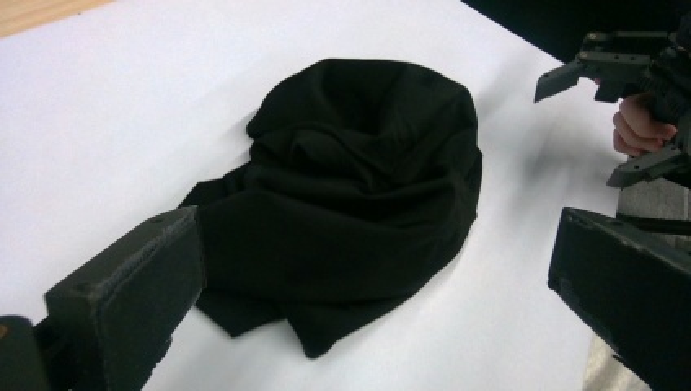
To fit around the black cloth seen at [336, 220], the fingers should spread 211 mm.
